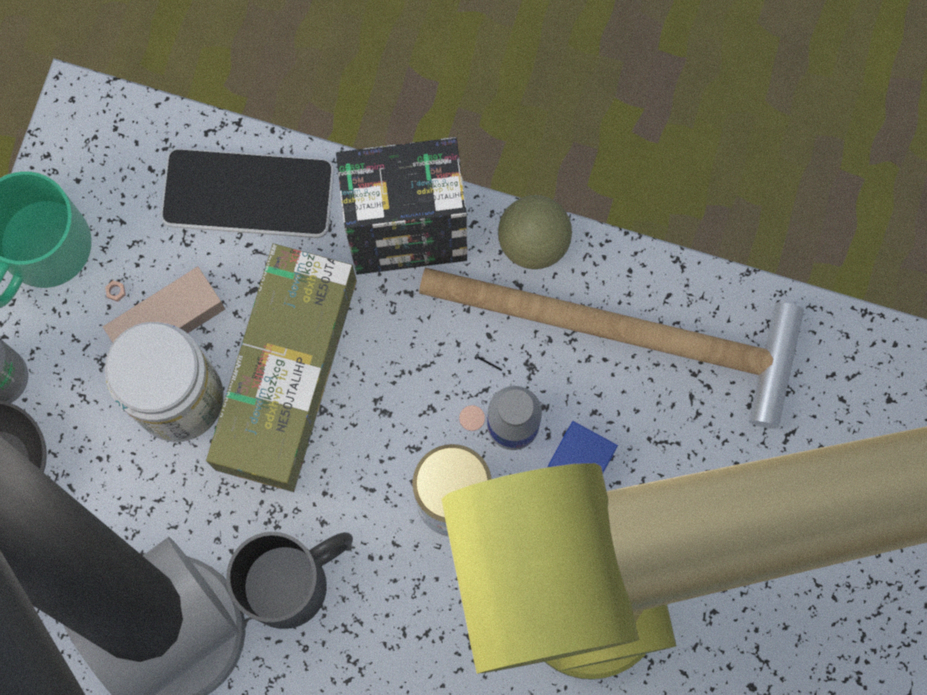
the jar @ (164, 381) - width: 0.08 m
